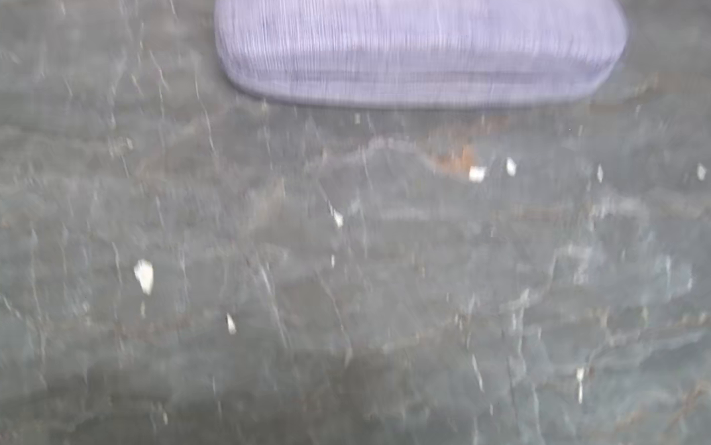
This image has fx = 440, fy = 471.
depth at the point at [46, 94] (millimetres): 168
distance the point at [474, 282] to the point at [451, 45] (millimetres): 77
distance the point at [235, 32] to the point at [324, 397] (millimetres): 123
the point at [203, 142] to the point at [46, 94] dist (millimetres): 74
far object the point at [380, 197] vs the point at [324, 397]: point at [380, 197]
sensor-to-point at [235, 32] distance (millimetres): 162
